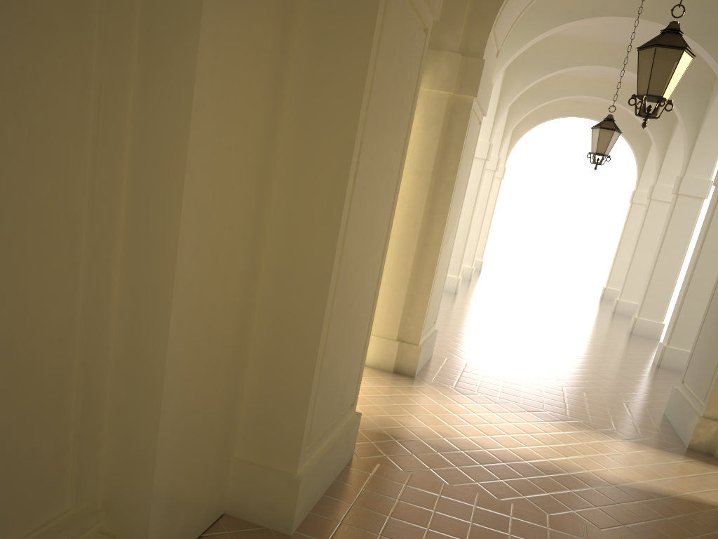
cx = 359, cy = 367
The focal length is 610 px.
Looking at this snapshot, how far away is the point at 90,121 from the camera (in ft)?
8.49

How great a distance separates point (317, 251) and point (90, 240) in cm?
136

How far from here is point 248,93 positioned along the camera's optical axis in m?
3.11

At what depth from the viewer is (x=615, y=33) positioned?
1379 cm

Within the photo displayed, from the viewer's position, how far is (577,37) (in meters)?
14.6

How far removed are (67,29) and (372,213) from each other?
89.4 inches

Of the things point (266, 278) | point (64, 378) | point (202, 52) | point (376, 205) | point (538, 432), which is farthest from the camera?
point (538, 432)

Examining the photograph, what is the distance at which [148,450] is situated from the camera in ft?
10.3

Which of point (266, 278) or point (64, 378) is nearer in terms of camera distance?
point (64, 378)

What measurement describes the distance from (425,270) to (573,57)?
33.8 ft

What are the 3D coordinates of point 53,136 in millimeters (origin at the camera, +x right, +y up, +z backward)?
(-1202, 909, -2417)

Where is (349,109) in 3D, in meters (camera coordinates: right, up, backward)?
(-0.05, 1.46, -3.46)

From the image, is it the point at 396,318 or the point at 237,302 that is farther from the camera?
the point at 396,318

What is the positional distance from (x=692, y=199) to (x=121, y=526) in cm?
1573

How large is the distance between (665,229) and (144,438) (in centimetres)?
1541

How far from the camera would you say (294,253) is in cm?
374

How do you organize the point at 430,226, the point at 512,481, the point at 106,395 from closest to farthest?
the point at 106,395
the point at 512,481
the point at 430,226

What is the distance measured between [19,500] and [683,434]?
766 cm

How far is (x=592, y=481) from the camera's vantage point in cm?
603

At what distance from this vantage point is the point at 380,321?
827 centimetres

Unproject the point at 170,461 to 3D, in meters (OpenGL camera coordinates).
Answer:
(-1.02, -0.50, -3.30)

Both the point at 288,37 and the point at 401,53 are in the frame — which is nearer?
the point at 288,37

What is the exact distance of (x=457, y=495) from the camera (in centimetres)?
519
